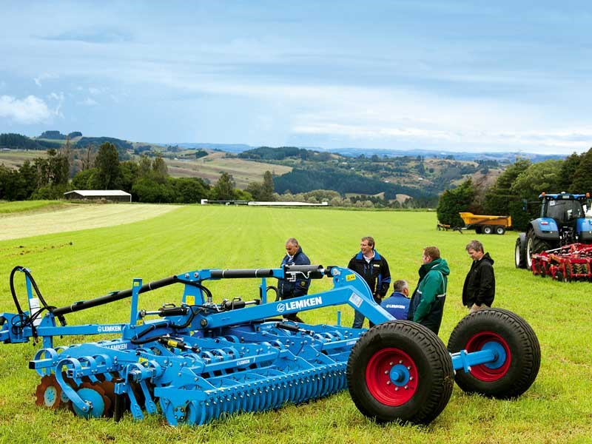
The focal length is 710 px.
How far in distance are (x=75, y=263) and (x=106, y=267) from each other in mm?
1746

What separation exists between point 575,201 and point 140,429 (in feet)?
66.0

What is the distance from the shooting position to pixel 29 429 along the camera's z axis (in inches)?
269

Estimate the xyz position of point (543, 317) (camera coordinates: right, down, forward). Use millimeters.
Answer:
(4909, 1901, 14148)

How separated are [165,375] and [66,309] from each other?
2.55 metres

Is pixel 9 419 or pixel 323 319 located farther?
pixel 323 319

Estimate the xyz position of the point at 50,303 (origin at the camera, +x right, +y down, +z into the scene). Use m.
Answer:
(-5.37, 1.77, 15.61)

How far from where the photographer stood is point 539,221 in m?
22.4

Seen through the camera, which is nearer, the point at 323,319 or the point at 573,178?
the point at 323,319

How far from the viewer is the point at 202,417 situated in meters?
6.78

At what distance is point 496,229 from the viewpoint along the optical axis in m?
51.0

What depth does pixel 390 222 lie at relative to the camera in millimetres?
68438

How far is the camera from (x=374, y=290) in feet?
36.2

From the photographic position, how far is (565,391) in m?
8.37

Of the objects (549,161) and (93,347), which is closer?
(93,347)

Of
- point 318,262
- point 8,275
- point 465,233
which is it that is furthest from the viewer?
point 465,233

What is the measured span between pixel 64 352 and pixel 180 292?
9.38 m

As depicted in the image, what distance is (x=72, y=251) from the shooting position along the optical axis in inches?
1176

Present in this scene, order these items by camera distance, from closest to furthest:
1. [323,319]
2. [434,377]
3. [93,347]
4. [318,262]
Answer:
[434,377] < [93,347] < [323,319] < [318,262]

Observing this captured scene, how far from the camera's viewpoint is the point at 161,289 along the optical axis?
703 inches

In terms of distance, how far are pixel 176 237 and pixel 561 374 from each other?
3254 centimetres

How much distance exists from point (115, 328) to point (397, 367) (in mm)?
3527

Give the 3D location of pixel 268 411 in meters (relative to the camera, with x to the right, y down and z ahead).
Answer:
(-0.29, 1.96, 7.36)
